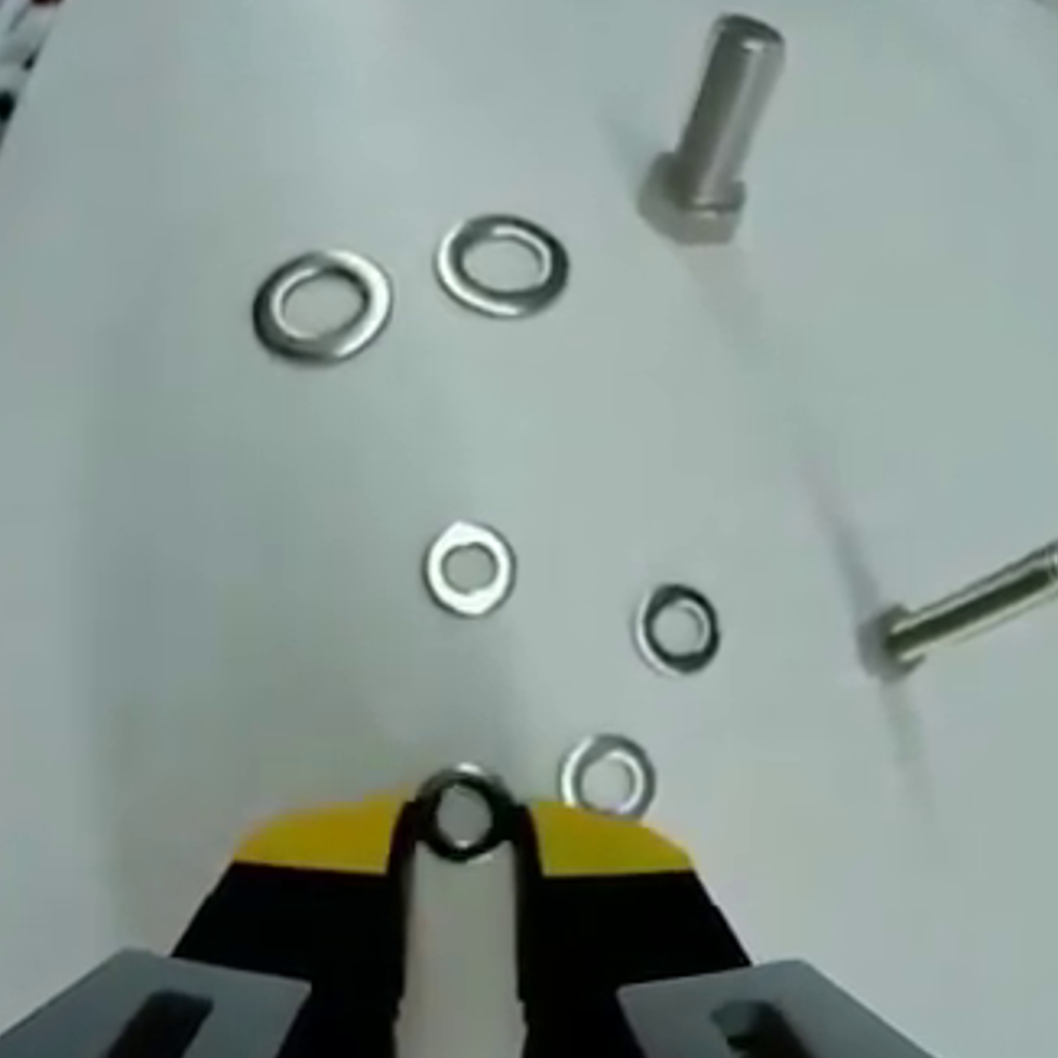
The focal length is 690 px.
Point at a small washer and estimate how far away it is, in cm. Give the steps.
Position in the image: (491, 228)
Opposite edges: (436, 266), (569, 266)
Apparent size = 569 − 436 = 133 px
Actual size ≈ 3.5 cm
Distance = focal length × actual size ÷ apparent size = 690 × 3.5 ÷ 133 = 18.2 cm
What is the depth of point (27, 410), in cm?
15.7
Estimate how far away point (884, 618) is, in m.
0.134
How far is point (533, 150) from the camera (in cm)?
19.2
